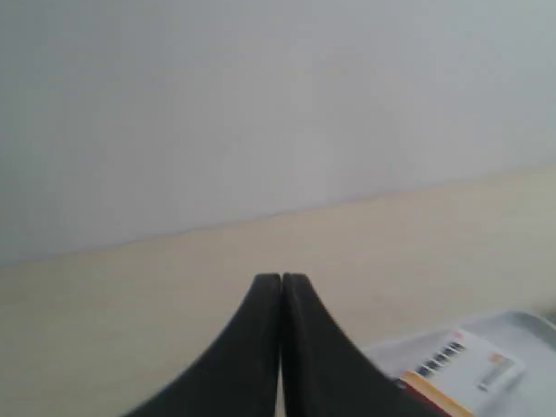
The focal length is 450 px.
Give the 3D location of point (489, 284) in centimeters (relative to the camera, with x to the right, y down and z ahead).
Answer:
(24.7, 8.9, 53.2)

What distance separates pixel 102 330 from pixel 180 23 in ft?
1.220

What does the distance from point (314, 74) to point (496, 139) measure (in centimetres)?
38.5

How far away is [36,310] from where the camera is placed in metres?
0.544

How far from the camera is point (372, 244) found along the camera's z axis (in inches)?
25.10

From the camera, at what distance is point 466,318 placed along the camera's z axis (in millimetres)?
478

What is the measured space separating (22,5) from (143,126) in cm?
18.6

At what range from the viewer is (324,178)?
72.6 cm

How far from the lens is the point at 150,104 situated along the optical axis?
0.586 metres

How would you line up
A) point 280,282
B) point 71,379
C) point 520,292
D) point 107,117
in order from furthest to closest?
1. point 107,117
2. point 520,292
3. point 71,379
4. point 280,282

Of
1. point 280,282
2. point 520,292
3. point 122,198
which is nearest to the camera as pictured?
point 280,282

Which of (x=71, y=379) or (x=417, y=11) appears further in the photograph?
(x=417, y=11)

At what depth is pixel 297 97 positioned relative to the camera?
0.648 m

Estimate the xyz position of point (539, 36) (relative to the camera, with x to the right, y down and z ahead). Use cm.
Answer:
(43.2, -28.6, 73.7)

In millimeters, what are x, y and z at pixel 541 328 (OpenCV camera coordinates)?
(260, 118, 453)

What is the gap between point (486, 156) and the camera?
32.19 inches

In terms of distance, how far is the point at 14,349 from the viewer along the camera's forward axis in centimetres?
48.2

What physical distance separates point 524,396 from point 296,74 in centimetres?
46.1

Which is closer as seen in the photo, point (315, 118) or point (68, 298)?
point (68, 298)

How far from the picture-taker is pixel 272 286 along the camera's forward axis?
0.350 feet

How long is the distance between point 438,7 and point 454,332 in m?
0.474

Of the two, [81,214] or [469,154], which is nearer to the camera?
[81,214]

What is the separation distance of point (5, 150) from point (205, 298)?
0.307 meters
